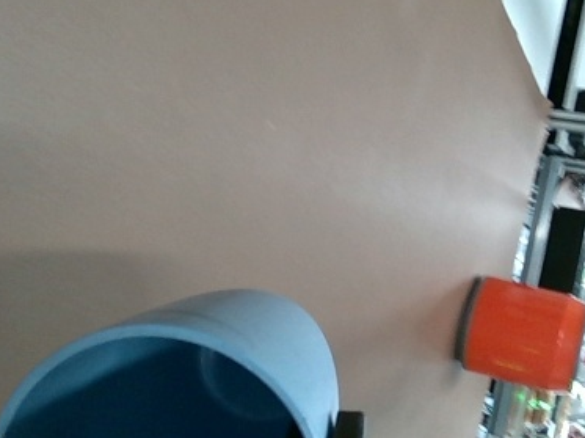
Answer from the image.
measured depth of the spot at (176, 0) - 0.314 metres.
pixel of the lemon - Not in the image.
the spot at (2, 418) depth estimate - 0.147 metres.
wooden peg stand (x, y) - No wooden peg stand in view.
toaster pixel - No toaster in view.
